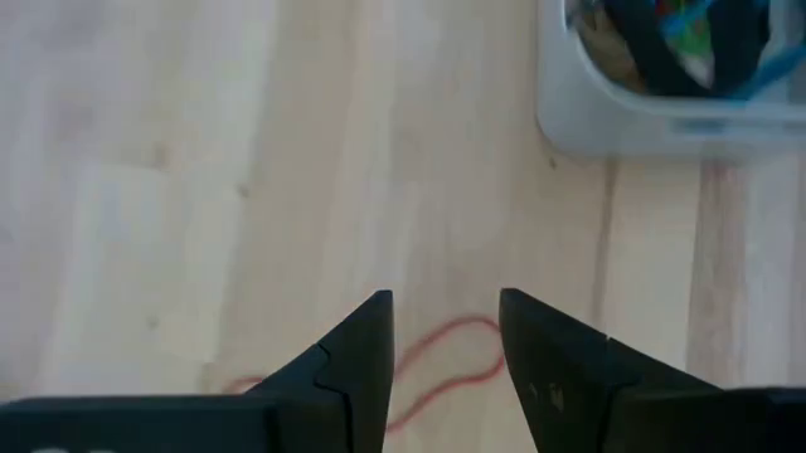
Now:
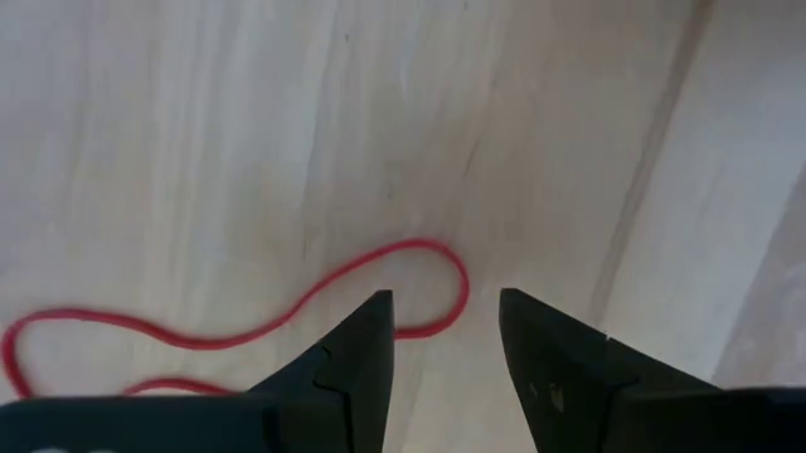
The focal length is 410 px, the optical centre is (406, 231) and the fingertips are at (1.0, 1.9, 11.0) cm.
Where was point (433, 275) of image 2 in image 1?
[485, 341]
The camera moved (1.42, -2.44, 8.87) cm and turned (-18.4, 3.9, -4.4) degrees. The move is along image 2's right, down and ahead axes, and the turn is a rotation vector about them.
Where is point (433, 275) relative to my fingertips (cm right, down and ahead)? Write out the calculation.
In image 1: (485, 341)
Lens distortion: small
With the camera's turn undone = (485, 341) rotated by (18.4, -3.9, 4.4) degrees = (451, 211)
Parallax in y = 211 - 275 = -64 px
Pixels from centre = 211 - 231 = -20 px
Depth = (focal length * move down - pixels from centre * move ahead) / parallax = (410 * (-2.44) - (-20) * 8.87) / (-64) = (-1000.4 - (-177.4)) / (-64) = -823 / (-64) = 12.9 cm
Right of the camera = (x - centre x) * depth / focal length = (433 - 406) * 12.9 / 410 = 0.8 cm
Down from the camera = (y - centre y) * depth / focal length = (275 - 231) * 12.9 / 410 = 1.4 cm
Offset = (right, down, depth) - fingertips = (0.8, 1.4, 12.9) - (1.0, 1.9, 11.0) = (-0.2, -0.5, 1.9) cm
Between the fingers? no
